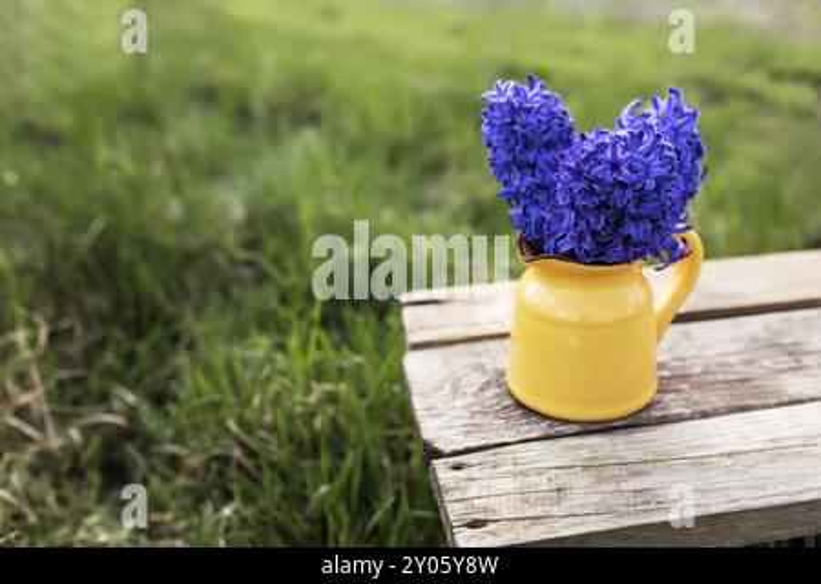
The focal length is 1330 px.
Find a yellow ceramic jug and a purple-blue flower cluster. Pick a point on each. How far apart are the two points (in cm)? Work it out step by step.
Yellow ceramic jug: at (592, 334), depth ≈ 88.3 cm
Purple-blue flower cluster: at (593, 174), depth ≈ 80.9 cm
Gap in the image plane ≈ 10.0 cm
Depth gap = 88.3 - 80.9 = 7.4 cm
Straight-line distance = √(gap in the image plane² + depth gap²) = √(10.0² + 7.4²) = 12.4 cm
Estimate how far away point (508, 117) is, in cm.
87.0
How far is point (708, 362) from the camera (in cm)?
98.2
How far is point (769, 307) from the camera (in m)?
1.059
